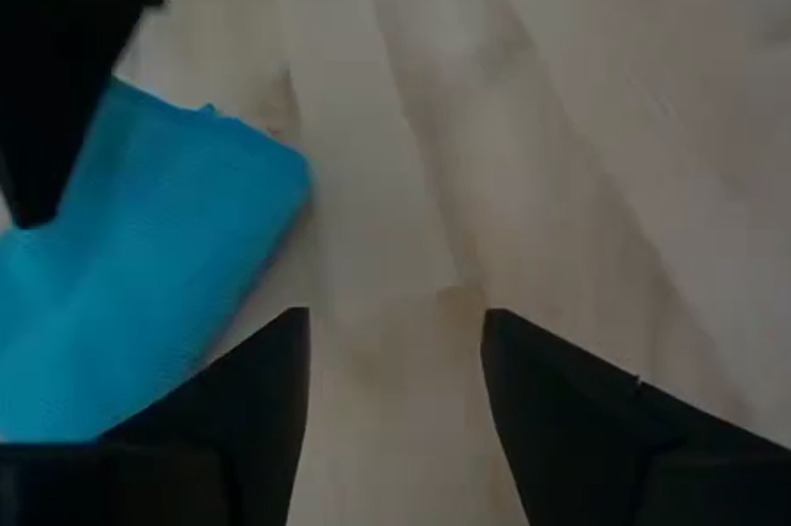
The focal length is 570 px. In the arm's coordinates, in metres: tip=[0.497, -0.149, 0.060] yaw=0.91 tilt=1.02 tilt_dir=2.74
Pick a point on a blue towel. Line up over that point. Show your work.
Blue towel: at (75, 327)
Where the gripper would land: (472, 419)
Gap right in the picture ≈ -0.117 m
Gap up in the picture ≈ 0.035 m
Picture right, in the arm's axes = (cos(yaw), sin(yaw)) = (cos(0.91), sin(0.91)) = (0.614, 0.790)
Picture up, in the arm's axes = (-sin(yaw), cos(yaw)) = (-0.790, 0.614)
Move = gap right · picture right + gap up · picture up = -0.117 · (0.614, 0.790) + 0.035 · (-0.790, 0.614) = (-0.099, -0.071) m
New position = tip + move = (0.497, -0.149) + (-0.099, -0.071) = (0.398, -0.220) m
Length of the move = √((-0.099)² + (-0.071)²) = 0.122 m
Lined up already (within 0.02 m)? 0.122 ≥ 0.02, so no
